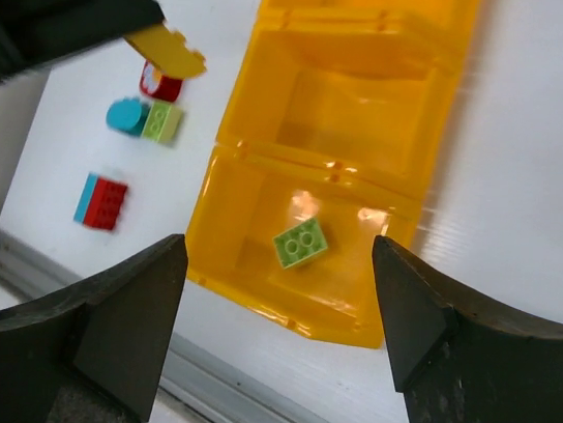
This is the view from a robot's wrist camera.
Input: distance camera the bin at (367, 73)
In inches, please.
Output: 14.7 inches.
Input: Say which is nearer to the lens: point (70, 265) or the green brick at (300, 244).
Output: The green brick at (300, 244).
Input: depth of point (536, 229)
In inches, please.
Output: 11.7 inches.
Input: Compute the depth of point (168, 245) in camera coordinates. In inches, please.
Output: 5.3 inches.
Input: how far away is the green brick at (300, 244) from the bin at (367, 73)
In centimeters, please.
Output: 17.2 centimeters.
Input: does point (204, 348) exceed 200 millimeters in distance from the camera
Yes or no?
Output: Yes.
